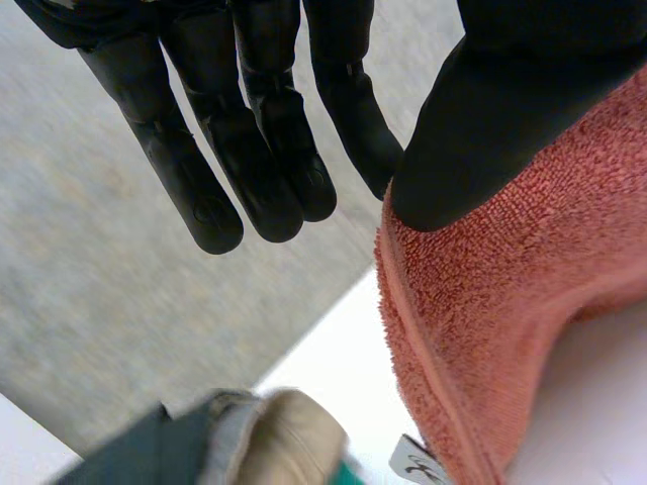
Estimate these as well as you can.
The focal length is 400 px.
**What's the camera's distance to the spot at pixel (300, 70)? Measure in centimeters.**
71.4 centimeters

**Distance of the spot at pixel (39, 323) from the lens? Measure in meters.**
0.587 meters

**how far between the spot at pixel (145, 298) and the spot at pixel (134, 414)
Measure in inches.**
7.4 inches

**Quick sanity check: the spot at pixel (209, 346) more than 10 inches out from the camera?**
yes

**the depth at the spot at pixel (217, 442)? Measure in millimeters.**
311 millimeters

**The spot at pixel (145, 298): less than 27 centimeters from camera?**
no

